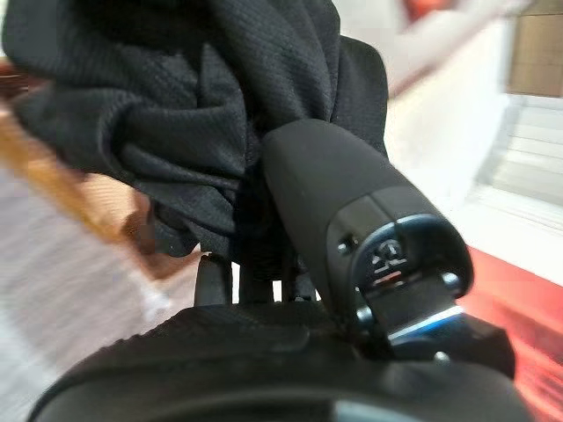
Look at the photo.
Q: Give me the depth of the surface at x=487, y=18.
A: 0.442 m
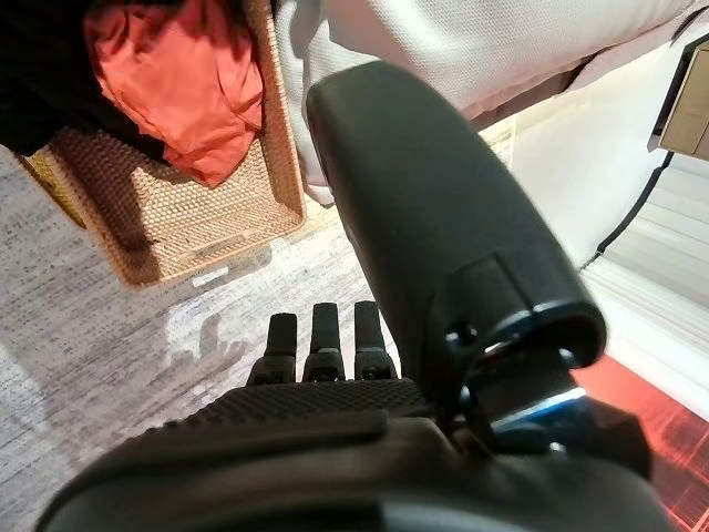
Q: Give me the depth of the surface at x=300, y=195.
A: 0.518 m
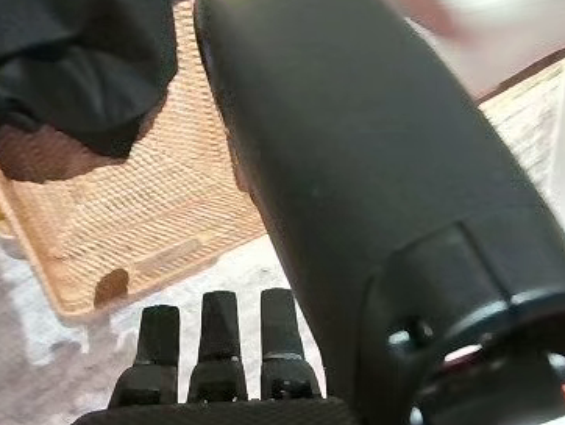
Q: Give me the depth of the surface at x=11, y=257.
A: 0.678 m
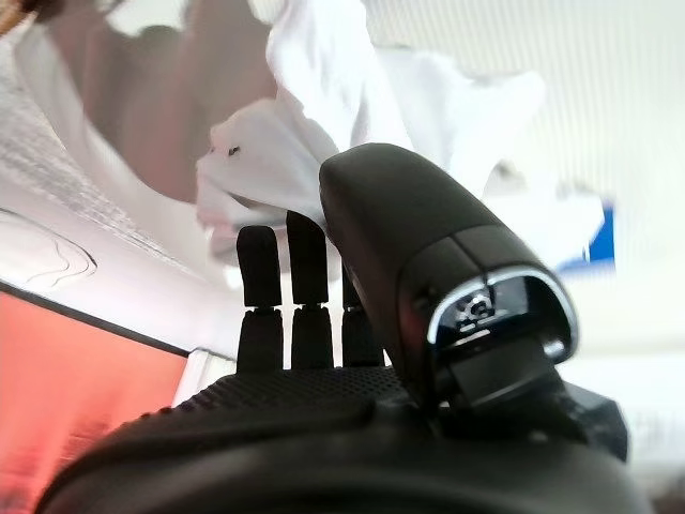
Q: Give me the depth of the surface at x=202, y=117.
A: 0.226 m
